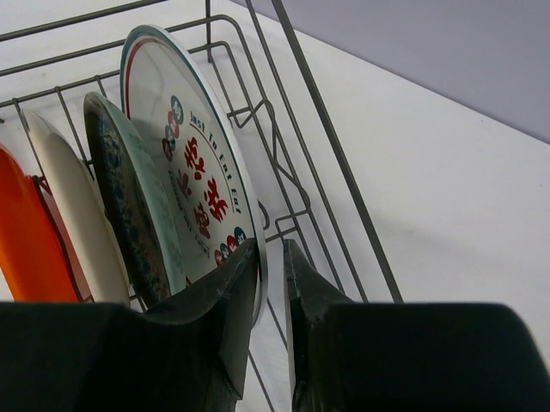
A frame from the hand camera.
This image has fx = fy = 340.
<question>Which way should I jog the tool to line it up with the white plate at pixel [84, 221], left or right? Tell me briefly.</question>
<answer>From what I can see, left.</answer>
<question>How far does the white plate at pixel [84, 221] lie from the point of view of this shot? Tell me briefly.</question>
<answer>Approximately 143mm.</answer>
